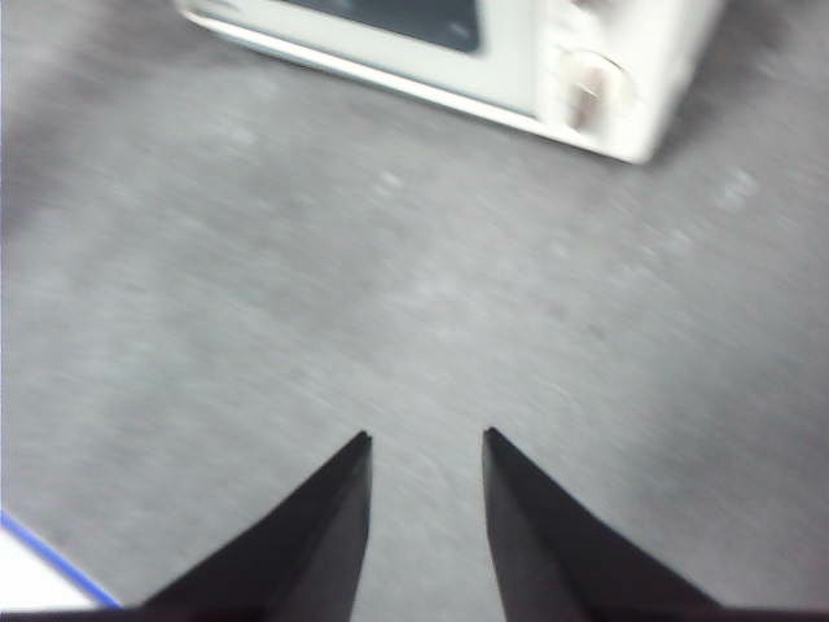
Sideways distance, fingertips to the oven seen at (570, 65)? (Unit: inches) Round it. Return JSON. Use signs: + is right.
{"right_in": 3}
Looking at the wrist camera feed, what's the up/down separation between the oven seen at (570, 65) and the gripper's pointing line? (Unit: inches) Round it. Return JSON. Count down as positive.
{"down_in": -3}
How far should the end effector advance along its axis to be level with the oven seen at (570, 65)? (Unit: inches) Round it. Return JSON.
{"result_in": 9}
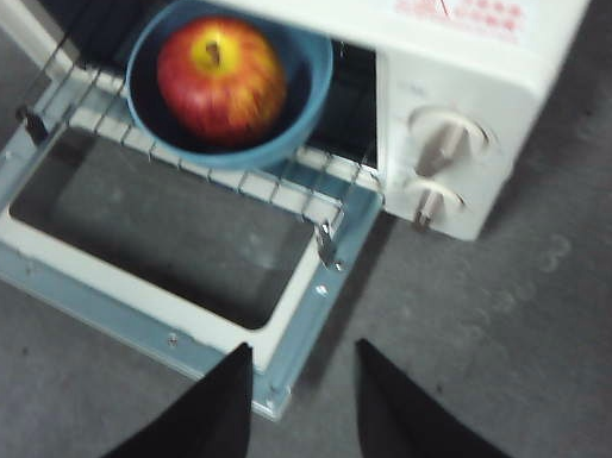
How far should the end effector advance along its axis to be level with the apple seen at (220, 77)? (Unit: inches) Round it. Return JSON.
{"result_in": 8}
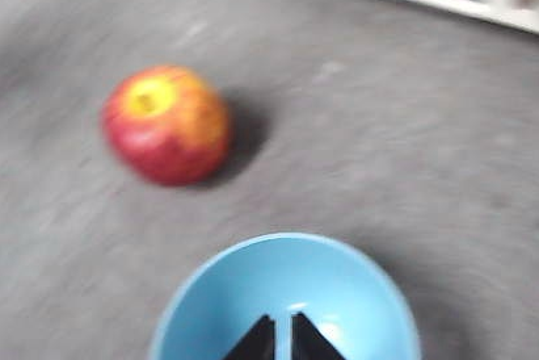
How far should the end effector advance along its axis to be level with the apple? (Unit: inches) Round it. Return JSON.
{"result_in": 9}
